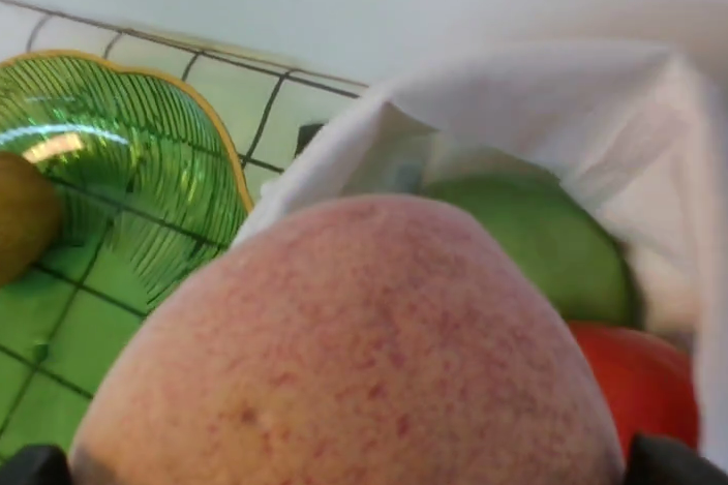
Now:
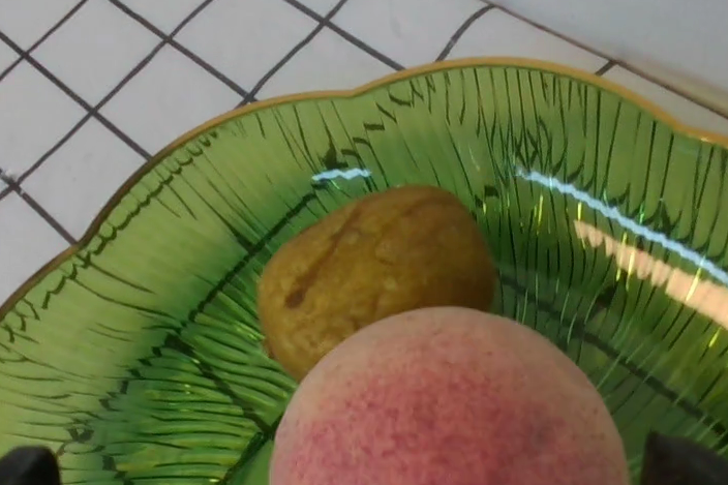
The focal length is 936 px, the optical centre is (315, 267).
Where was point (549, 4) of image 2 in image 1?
[80, 6]
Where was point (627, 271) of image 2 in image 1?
[127, 163]
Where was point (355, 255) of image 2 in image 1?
out of view
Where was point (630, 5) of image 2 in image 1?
out of view
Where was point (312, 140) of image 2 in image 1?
out of view
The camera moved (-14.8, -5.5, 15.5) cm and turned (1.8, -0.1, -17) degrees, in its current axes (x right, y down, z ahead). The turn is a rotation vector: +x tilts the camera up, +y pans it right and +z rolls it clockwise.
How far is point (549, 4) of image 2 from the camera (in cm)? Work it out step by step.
In image 1: (80, 6)
Lens distortion: small
Corrected for the turn = (80, 6) rotated by (-1.8, 0.1, 17) degrees = (165, -19)
Disparity in x = 165 − 549 = -384 px
Pixels from centre = 165 − 315 = -150 px
Depth = (focal length × move right − pixels from centre × move ahead) / disparity = (936 × (-14.8) − (-150) × 15.5) / (-384) = (-13852.8 − (-2325)) / (-384) = -11527.8 / (-384) = 30.0 cm
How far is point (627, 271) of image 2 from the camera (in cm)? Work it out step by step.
In image 1: (127, 163)
Lens distortion: small
Corrected for the turn = (127, 163) rotated by (-1.8, 0.1, 17) degrees = (164, 142)
Disparity in x = 164 − 627 = -463 px
Pixels from centre = 164 − 315 = -151 px
Depth = (focal length × move right − pixels from centre × move ahead) / disparity = (936 × (-14.8) − (-151) × 15.5) / (-463) = (-13852.8 − (-2340.5)) / (-463) = -11512.3 / (-463) = 24.9 cm
